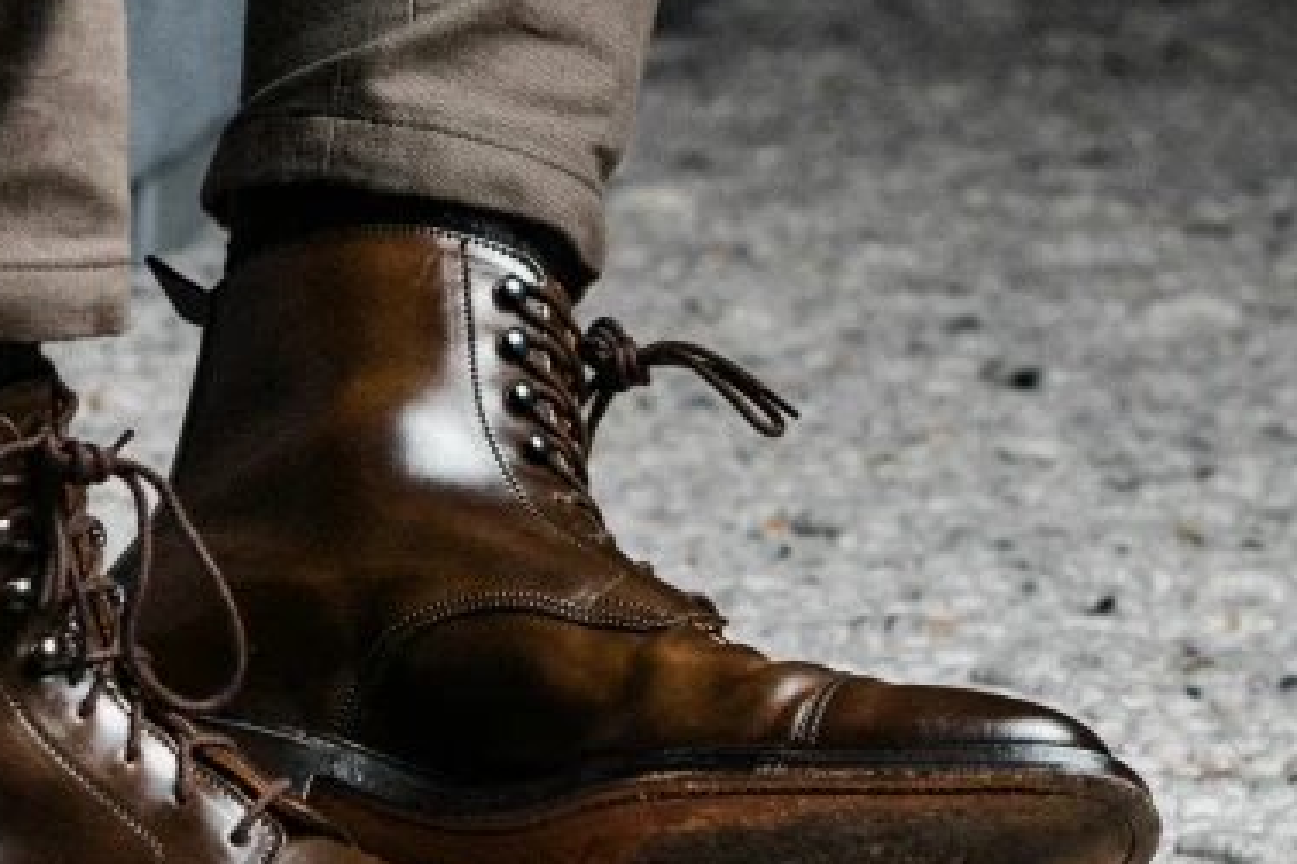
Compute the norm of the vector from the brown shoelace located at (118, 607) to the brown leather boot located at (73, 858). Reply in plain English. The straight-line distance between the brown shoelace located at (118, 607) and the brown leather boot located at (73, 858) is 0.08 meters.
Compute the norm of the vector from the spot at pixel (232, 845) to the black sock located at (390, 211). Reply in plain English. The straight-line distance between the spot at pixel (232, 845) and the black sock located at (390, 211) is 0.22 meters.
Compute the norm of the vector from the spot at pixel (1288, 576) to the spot at pixel (861, 580). Reply in plain English. The straight-line distance between the spot at pixel (1288, 576) and the spot at pixel (861, 580) is 0.16 meters.
The brown shoelace located at (118, 607) — depth? Reply in plain English. The camera is separated from the brown shoelace located at (118, 607) by 1.30 meters.
Of the spot at pixel (861, 580) and the black sock located at (390, 211), which is a longer way from the camera? Reply in plain English. Of the spot at pixel (861, 580) and the black sock located at (390, 211), the camera is farther from the spot at pixel (861, 580).
